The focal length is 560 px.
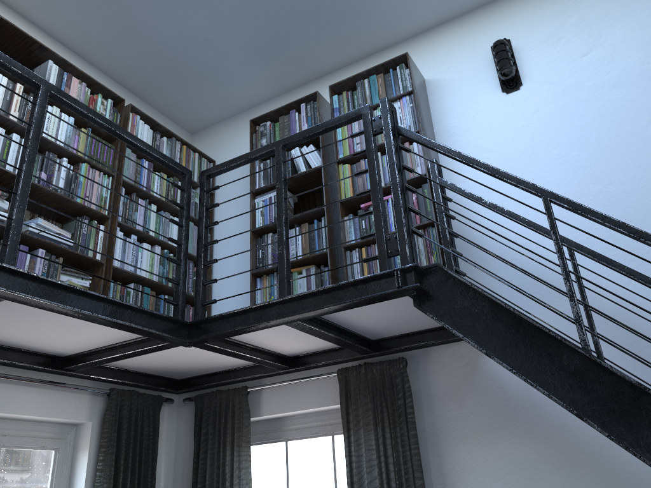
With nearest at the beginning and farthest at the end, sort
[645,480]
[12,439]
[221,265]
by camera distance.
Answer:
1. [645,480]
2. [12,439]
3. [221,265]

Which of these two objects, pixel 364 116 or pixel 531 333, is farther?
pixel 364 116

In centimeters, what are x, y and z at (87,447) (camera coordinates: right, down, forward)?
(-130, 123, 308)

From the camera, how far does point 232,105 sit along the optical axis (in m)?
4.38

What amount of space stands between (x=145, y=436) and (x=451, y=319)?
2.14 meters

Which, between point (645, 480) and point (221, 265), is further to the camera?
point (221, 265)

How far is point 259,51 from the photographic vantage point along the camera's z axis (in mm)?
3880

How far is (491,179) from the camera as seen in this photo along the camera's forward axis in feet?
10.4

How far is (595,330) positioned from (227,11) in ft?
9.07

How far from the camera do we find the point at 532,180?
3.04 metres

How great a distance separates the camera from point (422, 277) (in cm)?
223

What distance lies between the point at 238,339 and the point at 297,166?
1221 mm

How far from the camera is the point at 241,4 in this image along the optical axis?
11.5 ft

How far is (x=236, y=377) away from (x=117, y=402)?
70 cm

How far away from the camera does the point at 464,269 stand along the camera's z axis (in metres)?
3.05

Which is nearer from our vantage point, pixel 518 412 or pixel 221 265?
pixel 518 412

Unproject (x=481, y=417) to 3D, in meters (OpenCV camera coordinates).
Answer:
(0.76, 0.95, 2.73)

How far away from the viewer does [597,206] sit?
2818 mm

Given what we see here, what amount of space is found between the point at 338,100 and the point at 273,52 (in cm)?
65

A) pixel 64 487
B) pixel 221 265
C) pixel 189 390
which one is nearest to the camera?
pixel 64 487

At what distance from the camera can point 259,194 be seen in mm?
3715

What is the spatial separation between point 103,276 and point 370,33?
2296 mm

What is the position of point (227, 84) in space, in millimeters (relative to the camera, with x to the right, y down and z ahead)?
(-724, -1012, 4154)
